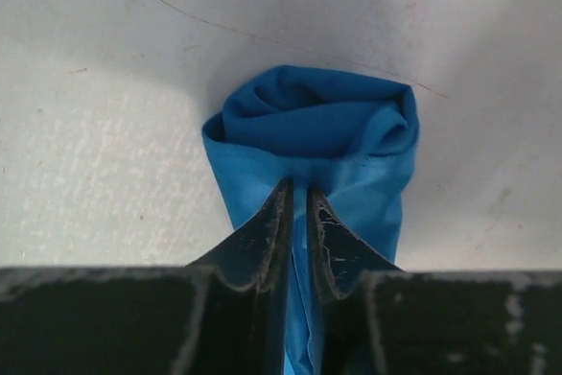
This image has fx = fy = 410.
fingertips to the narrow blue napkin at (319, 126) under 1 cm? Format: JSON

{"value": false}

